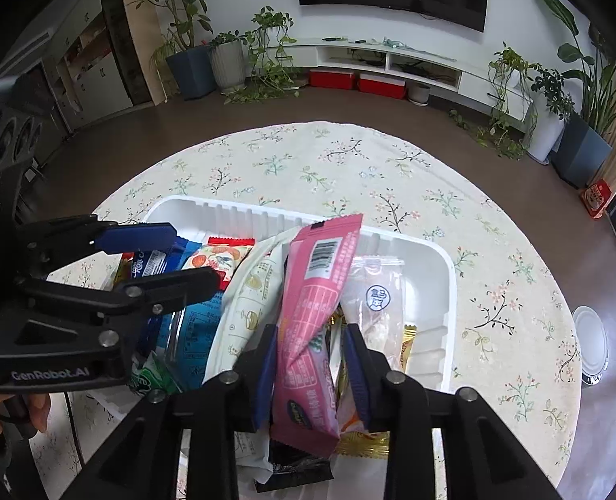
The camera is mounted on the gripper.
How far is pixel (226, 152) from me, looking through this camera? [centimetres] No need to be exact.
I'd estimate 31 centimetres.

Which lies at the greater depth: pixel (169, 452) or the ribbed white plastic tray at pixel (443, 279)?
The ribbed white plastic tray at pixel (443, 279) is further away.

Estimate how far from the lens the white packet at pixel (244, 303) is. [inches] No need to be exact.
5 inches from the camera.

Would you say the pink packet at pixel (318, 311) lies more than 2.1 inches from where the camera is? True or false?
true

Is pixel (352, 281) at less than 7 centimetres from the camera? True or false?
false

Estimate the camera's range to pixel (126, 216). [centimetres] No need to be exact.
Pixel (126, 216) sits about 25 centimetres away.

